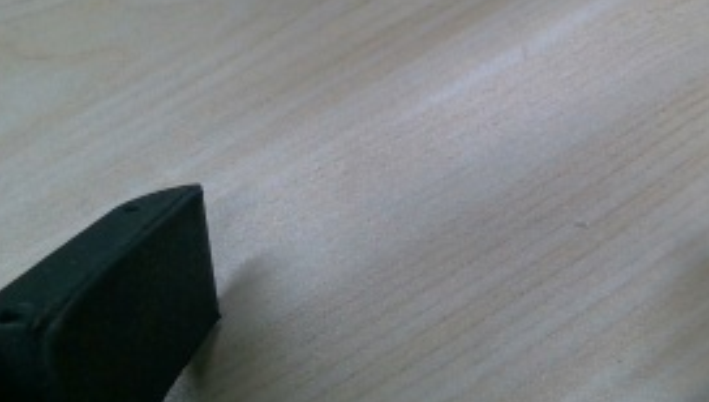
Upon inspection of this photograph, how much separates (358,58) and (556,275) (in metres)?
0.066

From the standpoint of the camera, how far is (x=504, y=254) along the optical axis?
4.17 inches

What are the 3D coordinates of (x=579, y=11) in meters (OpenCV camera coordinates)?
(0.054, -0.045, 0.128)

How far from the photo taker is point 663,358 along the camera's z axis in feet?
0.312

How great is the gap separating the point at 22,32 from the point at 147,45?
3.3 centimetres

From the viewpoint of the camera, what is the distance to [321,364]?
0.341ft

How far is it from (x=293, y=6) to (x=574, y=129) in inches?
2.93

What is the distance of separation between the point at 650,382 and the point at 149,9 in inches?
5.54

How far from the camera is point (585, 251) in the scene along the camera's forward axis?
104 mm

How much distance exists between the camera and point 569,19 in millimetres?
127

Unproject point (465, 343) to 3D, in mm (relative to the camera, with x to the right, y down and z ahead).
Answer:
(20, 25, 100)

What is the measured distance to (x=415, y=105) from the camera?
0.404 feet

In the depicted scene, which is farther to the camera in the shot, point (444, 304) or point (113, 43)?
point (113, 43)

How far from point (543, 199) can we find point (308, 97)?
2.21 inches

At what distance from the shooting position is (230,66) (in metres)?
0.136

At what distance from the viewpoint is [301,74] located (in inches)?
5.18

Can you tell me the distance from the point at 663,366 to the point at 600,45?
71mm

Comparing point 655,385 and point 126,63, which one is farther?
point 126,63

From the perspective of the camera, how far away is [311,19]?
13.8cm

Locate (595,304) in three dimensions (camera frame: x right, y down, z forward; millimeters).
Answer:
(44, 19, 100)
